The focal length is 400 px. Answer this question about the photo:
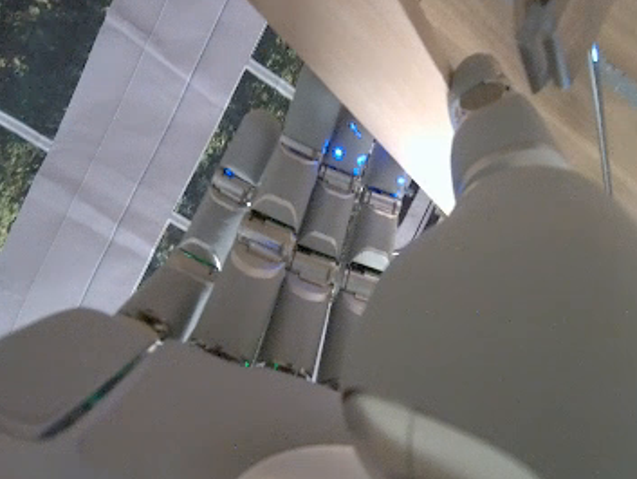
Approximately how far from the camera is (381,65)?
102 mm

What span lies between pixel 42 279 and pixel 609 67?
61.1 cm

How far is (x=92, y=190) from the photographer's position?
50.6cm

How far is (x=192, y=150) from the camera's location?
51.5 cm

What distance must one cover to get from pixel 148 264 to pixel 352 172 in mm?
456

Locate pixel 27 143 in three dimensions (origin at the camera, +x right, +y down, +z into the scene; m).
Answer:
(-0.341, -0.102, 0.494)

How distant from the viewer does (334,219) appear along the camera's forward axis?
4.79 inches

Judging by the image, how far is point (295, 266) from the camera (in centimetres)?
11.3

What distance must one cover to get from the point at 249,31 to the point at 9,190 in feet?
1.10

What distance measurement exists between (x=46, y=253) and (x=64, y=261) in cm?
2.1

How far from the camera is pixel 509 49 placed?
0.33 metres

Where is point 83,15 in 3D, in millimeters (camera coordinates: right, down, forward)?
(-263, -231, 482)

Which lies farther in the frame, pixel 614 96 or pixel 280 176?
pixel 614 96

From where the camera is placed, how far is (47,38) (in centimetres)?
48.0

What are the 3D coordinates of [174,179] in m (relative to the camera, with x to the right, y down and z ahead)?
(-0.179, -0.067, 0.515)

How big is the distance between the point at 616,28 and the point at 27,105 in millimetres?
569

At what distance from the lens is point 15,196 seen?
19.59 inches

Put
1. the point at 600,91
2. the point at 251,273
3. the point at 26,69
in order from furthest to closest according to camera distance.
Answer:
the point at 26,69 > the point at 600,91 > the point at 251,273

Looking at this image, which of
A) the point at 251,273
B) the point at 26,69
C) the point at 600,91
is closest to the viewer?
the point at 251,273

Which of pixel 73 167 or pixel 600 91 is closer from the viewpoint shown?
pixel 600 91

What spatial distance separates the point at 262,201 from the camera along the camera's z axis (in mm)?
113

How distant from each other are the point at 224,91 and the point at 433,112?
0.45 meters

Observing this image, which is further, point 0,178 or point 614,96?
point 0,178
